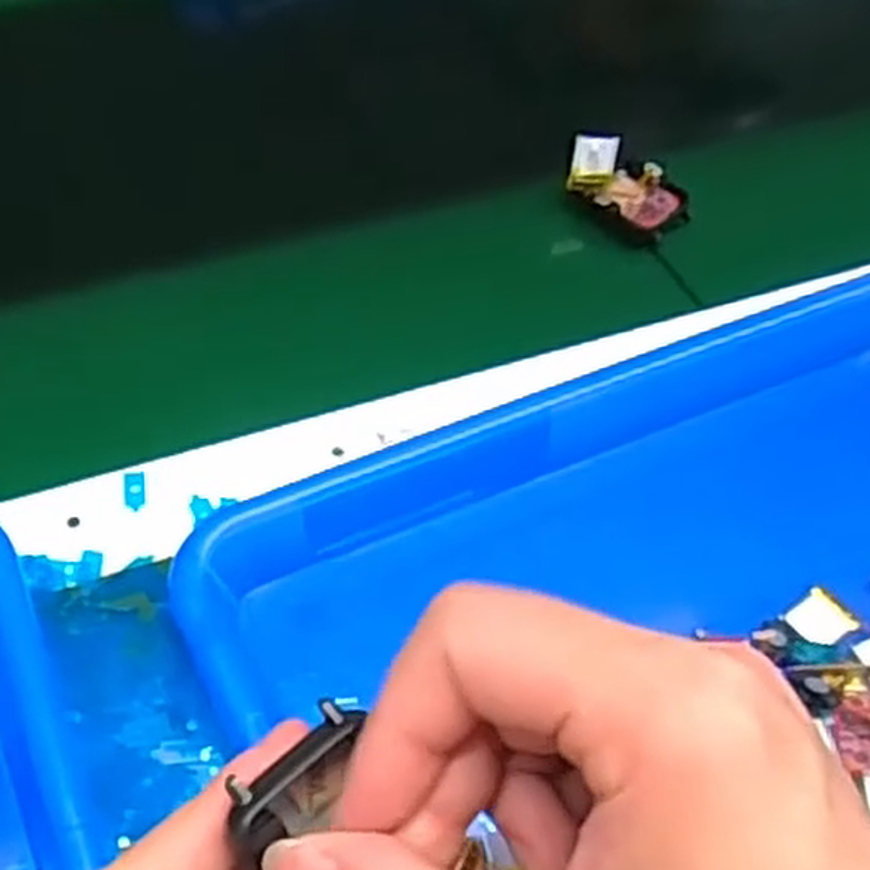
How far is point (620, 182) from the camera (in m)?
0.468
